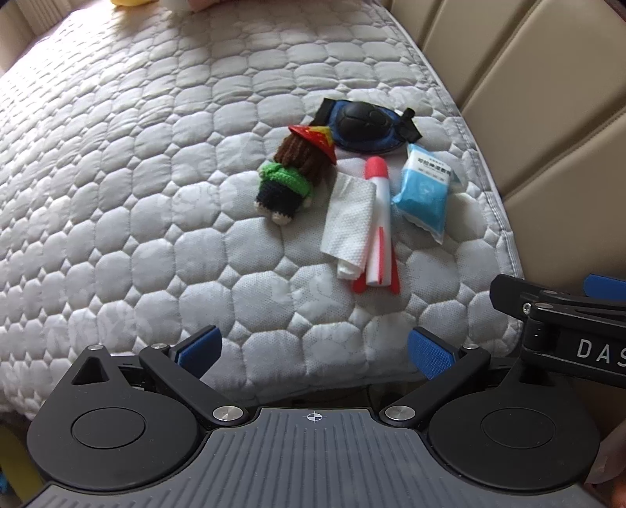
[INFO] the knitted doll width, estimated (inches): 2.4
[INFO] greater camera distance (the red-and-white foam rocket, the quilted mattress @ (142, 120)): quilted mattress
